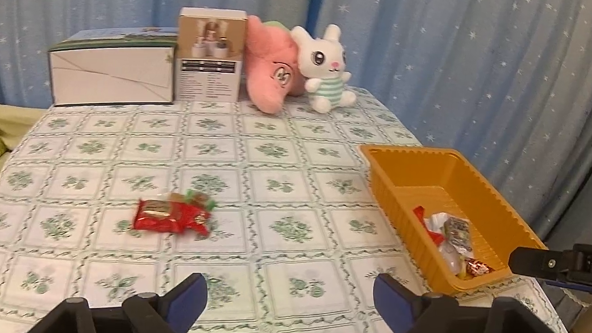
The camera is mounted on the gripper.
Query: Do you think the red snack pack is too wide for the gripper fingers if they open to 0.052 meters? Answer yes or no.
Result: no
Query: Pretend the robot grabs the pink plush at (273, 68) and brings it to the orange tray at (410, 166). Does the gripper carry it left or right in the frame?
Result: right
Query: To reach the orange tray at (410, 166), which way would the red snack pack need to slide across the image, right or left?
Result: right
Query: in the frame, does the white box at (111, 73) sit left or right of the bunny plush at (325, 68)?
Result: left
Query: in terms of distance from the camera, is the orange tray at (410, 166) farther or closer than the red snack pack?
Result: farther
